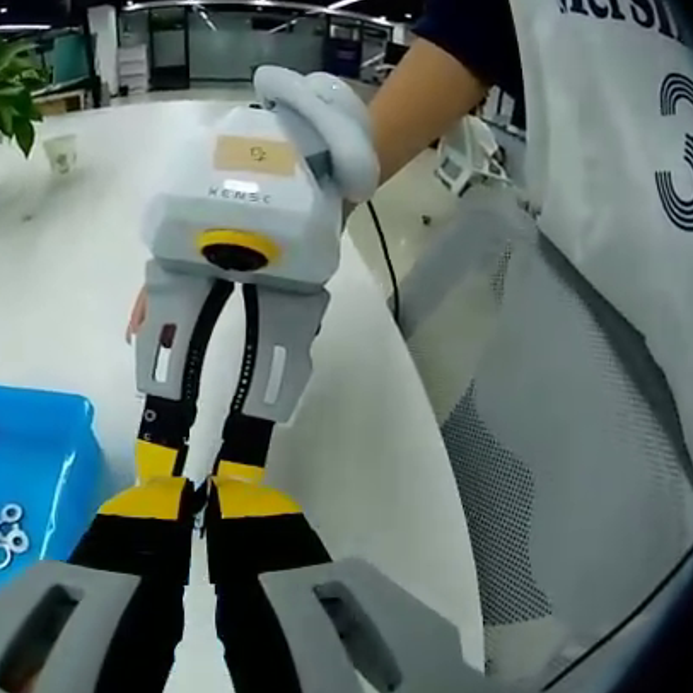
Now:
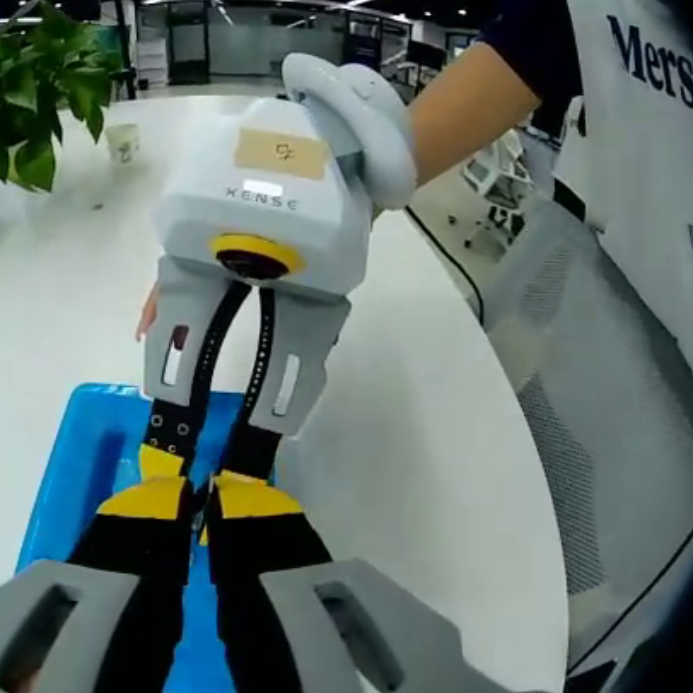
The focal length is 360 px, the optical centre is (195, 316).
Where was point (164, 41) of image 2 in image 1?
[145, 47]
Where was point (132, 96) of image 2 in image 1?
[99, 104]
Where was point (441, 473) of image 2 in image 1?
[307, 495]
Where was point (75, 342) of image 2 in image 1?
out of view
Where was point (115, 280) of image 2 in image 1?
[22, 290]
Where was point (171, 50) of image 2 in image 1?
[152, 56]
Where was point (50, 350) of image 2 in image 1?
out of view
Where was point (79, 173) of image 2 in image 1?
[23, 185]
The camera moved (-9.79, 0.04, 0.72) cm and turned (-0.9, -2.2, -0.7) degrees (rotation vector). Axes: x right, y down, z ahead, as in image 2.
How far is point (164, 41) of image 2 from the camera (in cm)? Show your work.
Match in image 1: (145, 47)
Lens distortion: too large to triangulate
Depth ~ 491.1 cm
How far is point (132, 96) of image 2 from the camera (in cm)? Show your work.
Match in image 1: (99, 104)
Lens distortion: too large to triangulate
Depth ~ 147.7 cm
